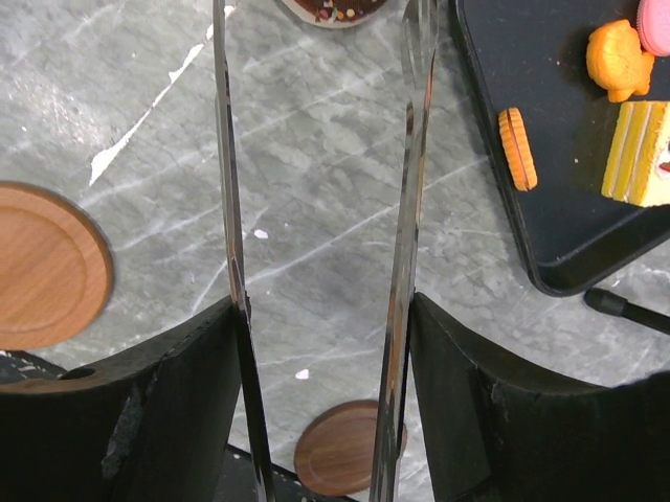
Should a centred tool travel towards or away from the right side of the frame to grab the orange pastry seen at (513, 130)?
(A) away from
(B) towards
B

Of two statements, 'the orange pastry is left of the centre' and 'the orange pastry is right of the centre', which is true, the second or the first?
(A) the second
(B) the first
A

